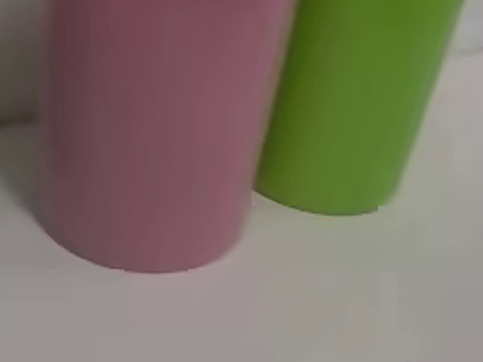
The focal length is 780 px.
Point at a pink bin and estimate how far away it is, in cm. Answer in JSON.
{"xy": [169, 34], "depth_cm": 42.1}
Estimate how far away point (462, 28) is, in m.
0.911
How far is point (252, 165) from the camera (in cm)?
52.3
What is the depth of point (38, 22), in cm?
61.3
